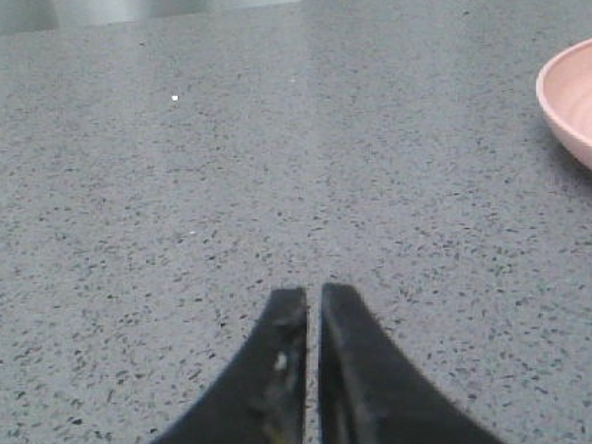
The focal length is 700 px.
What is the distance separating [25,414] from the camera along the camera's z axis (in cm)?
21.1

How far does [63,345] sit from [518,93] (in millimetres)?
259

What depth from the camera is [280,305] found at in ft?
0.35

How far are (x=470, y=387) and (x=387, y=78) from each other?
25.2cm

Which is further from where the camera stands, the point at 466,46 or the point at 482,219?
the point at 466,46

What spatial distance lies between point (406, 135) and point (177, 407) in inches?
7.43

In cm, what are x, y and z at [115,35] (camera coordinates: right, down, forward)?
(-14.6, -15.1, 56.5)

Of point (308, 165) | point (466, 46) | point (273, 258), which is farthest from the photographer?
point (466, 46)

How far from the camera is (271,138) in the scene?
35.9 cm

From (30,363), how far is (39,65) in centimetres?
34.4

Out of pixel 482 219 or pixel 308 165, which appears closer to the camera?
pixel 482 219

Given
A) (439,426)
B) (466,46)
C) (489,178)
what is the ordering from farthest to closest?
(466,46) > (489,178) > (439,426)

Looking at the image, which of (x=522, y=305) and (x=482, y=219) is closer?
(x=522, y=305)

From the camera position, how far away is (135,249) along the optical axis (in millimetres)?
281

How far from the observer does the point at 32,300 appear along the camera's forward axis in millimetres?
261

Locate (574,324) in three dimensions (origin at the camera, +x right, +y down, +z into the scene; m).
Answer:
(0.084, 0.031, 0.216)

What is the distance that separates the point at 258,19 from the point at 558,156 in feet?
1.06

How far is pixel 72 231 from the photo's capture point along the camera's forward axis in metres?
0.30

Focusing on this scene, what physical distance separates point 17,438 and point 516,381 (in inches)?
5.47

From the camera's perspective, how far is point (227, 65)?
470mm

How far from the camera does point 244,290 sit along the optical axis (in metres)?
0.25

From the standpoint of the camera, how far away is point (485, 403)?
19.4cm

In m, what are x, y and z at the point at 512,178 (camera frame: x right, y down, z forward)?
(0.091, -0.018, 0.295)
